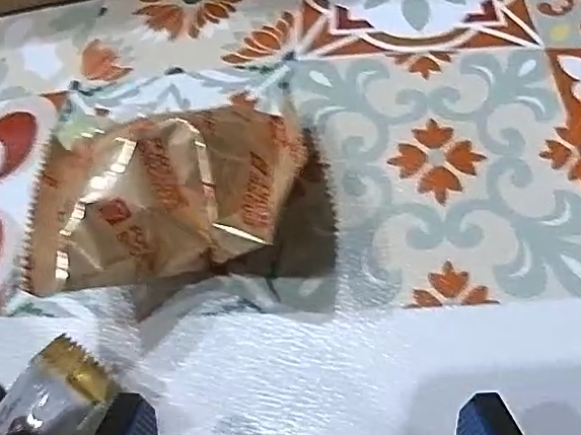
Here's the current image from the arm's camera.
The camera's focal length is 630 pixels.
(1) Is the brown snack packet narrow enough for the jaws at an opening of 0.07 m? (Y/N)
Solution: Y
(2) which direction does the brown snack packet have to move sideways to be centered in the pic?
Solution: right
